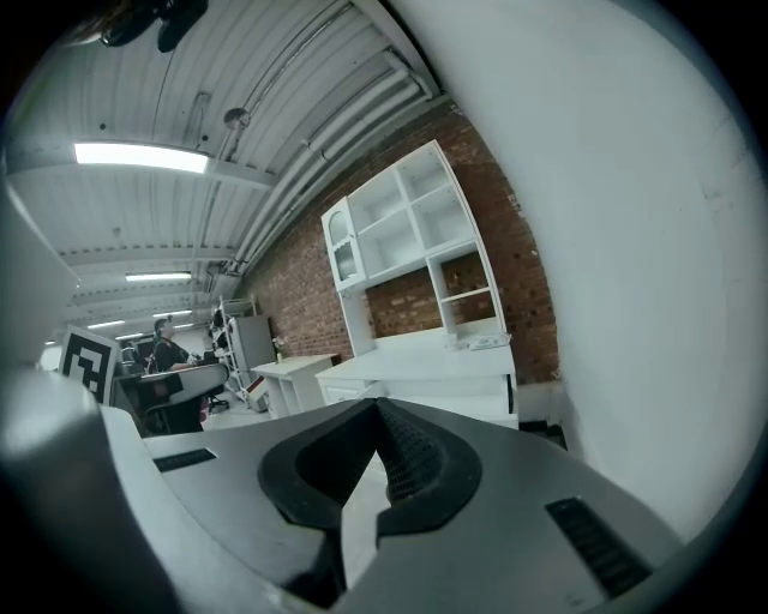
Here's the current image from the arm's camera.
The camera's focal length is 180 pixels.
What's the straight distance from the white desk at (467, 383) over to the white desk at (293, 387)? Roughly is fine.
Looks like 149 cm.
